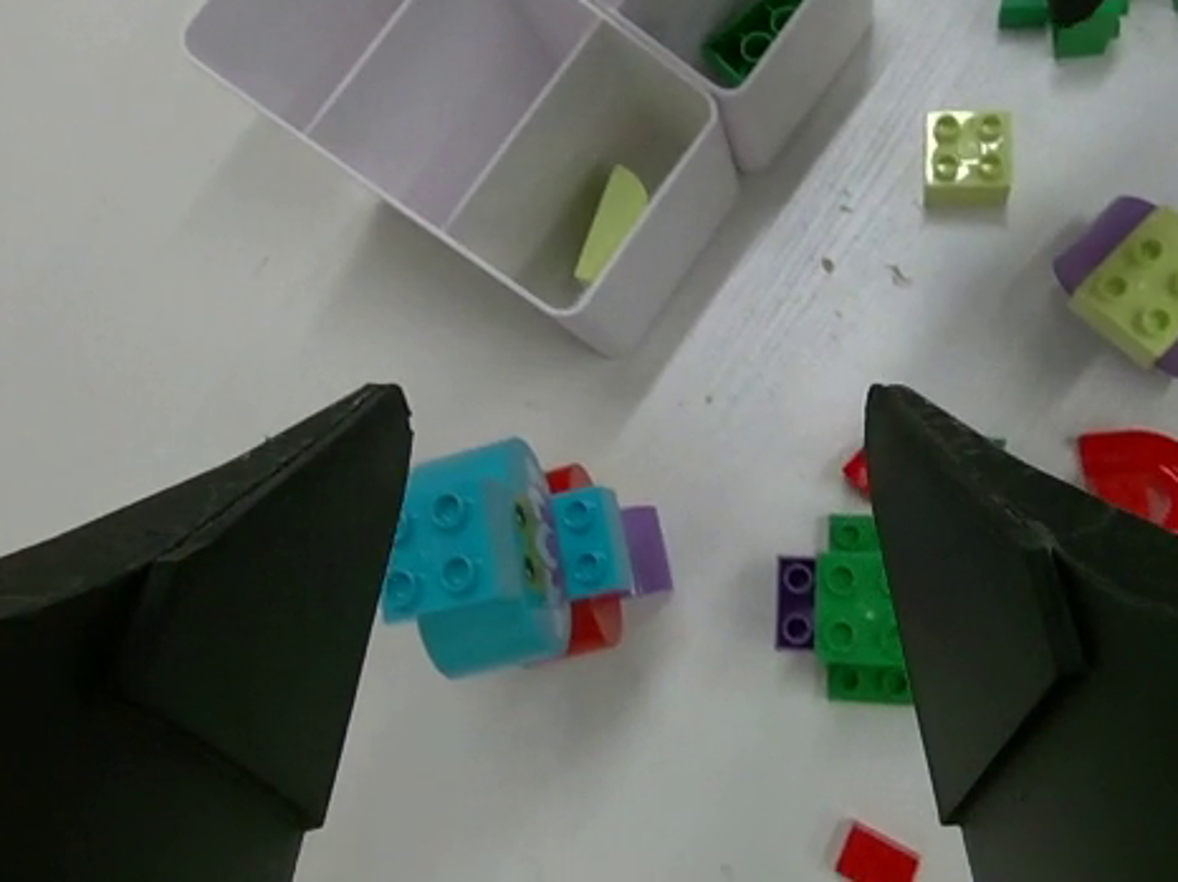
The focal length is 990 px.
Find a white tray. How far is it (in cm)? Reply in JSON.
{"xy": [476, 8], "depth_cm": 36.1}
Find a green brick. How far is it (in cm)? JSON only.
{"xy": [858, 633], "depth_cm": 28.7}
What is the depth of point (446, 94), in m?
0.371
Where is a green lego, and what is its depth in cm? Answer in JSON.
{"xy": [1169, 271], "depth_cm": 30.7}
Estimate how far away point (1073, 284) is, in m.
0.350
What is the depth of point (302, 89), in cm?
37.0
